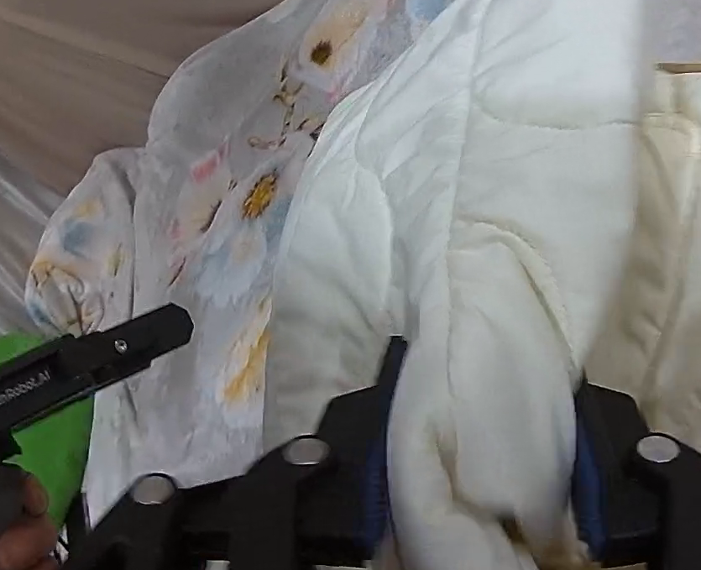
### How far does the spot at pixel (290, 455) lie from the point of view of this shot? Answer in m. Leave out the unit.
0.083

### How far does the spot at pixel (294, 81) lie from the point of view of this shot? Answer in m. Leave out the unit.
0.652

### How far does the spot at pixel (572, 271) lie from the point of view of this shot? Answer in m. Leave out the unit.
0.104

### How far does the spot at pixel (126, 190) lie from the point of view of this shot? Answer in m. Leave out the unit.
0.971

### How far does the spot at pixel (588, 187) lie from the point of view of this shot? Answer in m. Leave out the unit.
0.108

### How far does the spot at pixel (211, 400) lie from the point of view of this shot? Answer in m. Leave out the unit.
0.521

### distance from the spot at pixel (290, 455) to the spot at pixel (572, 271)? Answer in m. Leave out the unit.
0.069

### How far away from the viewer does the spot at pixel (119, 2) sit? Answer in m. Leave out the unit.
0.709

